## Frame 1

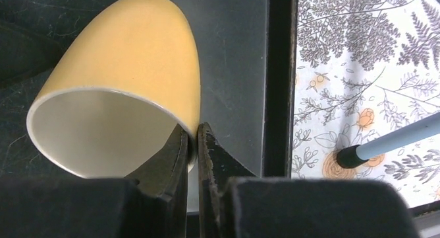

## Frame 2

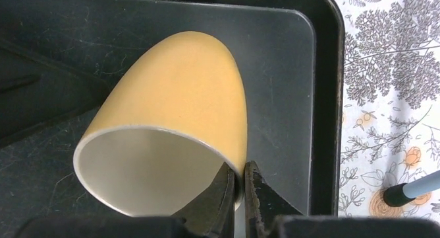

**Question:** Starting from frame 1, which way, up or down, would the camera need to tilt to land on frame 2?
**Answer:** Up

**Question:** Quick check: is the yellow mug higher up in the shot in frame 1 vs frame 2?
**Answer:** Yes

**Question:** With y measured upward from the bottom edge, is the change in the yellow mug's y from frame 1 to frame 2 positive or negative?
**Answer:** Negative

